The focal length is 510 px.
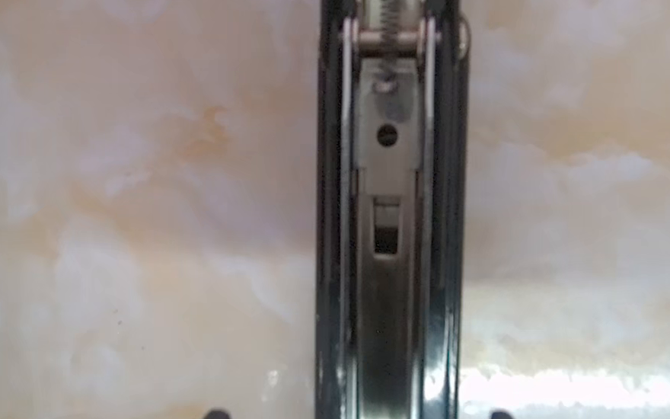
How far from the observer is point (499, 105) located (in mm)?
110

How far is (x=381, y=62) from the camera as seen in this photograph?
8.5 cm

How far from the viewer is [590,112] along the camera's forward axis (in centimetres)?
10.7

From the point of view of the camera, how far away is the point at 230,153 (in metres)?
0.124

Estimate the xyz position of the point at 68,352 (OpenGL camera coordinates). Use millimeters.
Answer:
(-73, -36, -149)

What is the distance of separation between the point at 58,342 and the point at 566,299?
13.4 cm

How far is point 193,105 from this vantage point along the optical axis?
122mm

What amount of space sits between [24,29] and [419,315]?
112 millimetres

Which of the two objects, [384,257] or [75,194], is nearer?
[384,257]

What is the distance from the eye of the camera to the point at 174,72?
0.120 metres

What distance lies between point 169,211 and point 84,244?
26mm

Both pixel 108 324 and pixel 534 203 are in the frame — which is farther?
pixel 108 324

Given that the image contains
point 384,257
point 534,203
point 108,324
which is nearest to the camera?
point 384,257

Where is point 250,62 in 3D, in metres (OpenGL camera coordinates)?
(-0.020, 0.032, -0.116)

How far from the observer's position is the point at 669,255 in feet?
0.371

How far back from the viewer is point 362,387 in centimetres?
10.2

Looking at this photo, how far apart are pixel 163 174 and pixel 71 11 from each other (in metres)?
0.042

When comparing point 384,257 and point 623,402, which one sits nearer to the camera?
point 384,257

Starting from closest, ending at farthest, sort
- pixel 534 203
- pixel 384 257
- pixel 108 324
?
pixel 384 257 < pixel 534 203 < pixel 108 324

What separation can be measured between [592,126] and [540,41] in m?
0.021

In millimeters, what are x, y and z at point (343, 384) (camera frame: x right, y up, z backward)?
(2, -31, -102)

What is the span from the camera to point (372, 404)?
10.2 cm

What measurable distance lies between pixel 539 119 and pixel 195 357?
10.3cm
